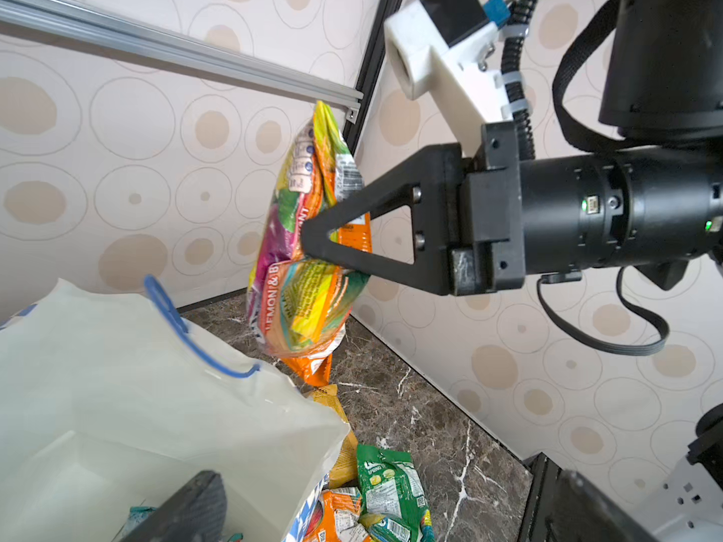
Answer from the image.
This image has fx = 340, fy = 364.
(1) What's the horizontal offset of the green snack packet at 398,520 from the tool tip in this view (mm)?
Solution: right by 13mm
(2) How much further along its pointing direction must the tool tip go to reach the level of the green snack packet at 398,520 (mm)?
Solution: 227mm
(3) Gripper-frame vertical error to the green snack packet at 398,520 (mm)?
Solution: down by 387mm
